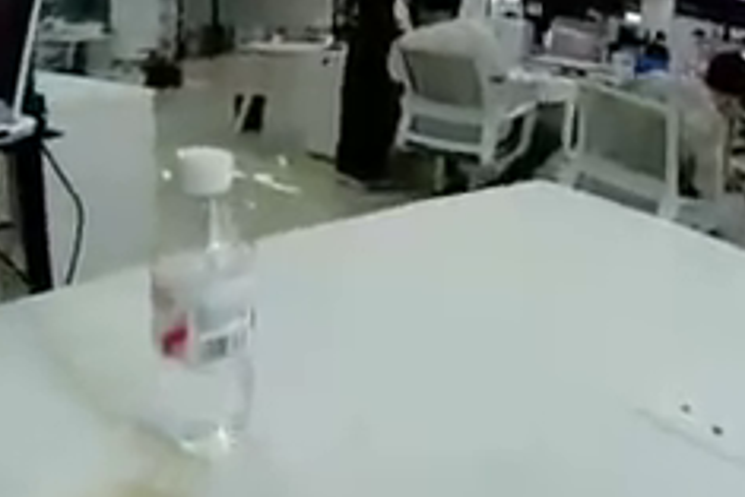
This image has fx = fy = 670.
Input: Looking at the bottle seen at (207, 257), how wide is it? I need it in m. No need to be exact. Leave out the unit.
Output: 0.05
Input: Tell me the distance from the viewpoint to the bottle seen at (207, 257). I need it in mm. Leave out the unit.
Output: 353
